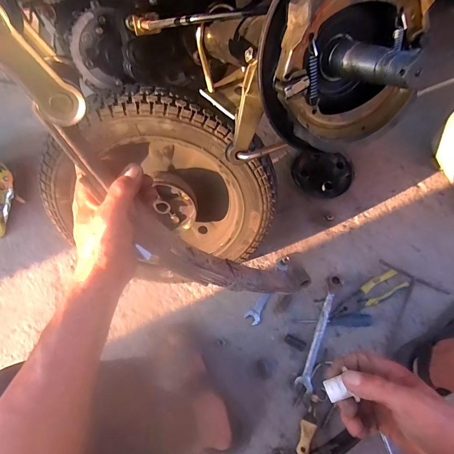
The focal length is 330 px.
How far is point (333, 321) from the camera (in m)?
0.744
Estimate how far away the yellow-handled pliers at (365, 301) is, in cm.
77.0
